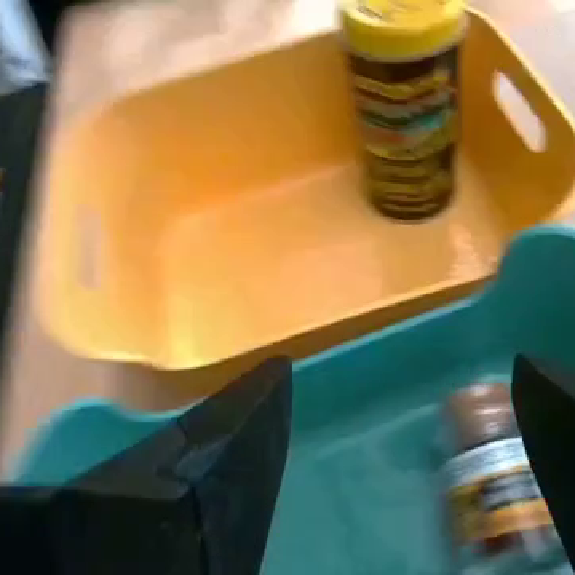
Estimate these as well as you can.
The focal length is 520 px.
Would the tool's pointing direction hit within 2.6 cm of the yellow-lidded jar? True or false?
false

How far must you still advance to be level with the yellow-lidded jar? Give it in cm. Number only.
13.7

